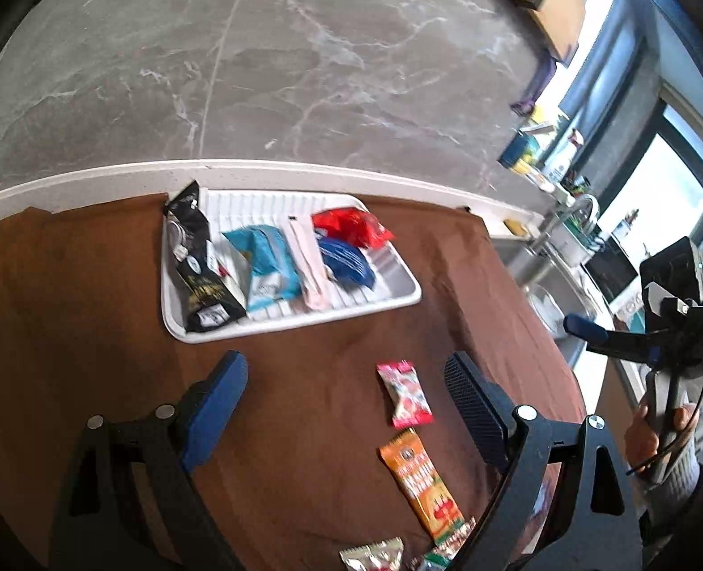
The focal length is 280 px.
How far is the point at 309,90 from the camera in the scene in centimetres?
28.5

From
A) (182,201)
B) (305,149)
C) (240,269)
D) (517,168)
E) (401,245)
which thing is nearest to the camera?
(182,201)

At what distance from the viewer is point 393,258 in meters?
0.36

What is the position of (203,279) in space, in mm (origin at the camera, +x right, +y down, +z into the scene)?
(-119, -5, 204)

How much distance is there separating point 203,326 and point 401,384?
0.643ft

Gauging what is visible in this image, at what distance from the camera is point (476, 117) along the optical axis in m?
0.42

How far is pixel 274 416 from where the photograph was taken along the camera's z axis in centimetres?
21.2

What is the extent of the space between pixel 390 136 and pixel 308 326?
0.32 meters

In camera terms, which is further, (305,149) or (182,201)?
(305,149)

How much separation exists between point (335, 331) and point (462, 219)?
0.47 meters

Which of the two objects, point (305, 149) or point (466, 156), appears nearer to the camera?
point (305, 149)

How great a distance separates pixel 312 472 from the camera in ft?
0.64

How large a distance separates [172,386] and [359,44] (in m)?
0.42

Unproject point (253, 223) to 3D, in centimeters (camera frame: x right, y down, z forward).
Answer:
(-12.4, -8.0, 33.8)

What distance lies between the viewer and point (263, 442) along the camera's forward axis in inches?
7.70

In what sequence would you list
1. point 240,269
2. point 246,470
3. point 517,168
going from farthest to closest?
point 517,168, point 240,269, point 246,470

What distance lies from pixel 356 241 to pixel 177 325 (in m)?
0.23

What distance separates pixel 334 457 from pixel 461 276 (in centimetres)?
35.4

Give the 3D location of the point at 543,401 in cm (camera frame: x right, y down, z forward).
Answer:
(32.2, 19.3, 36.0)

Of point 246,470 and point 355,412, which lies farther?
point 355,412

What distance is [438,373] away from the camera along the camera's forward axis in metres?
0.31

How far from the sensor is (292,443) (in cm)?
20.4

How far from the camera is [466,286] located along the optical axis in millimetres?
442
